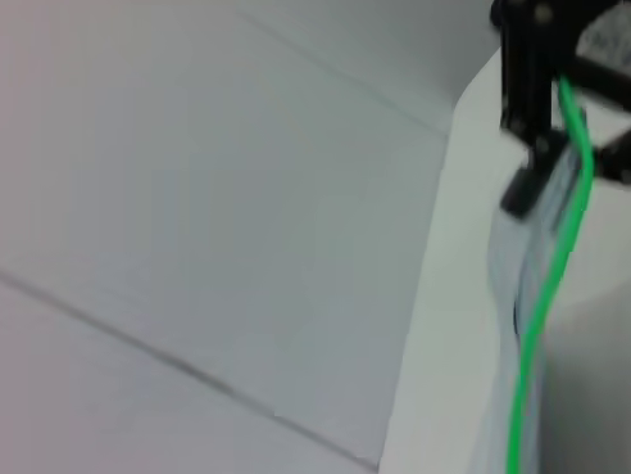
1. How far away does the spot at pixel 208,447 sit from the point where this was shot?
45.7 centimeters
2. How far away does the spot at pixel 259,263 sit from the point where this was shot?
56.7 centimeters
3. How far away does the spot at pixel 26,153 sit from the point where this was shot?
50.9 centimeters
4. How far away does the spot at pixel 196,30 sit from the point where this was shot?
69.7 centimeters
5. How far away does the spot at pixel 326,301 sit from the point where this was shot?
58.0 centimeters
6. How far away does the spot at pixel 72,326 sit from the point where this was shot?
45.4 centimeters
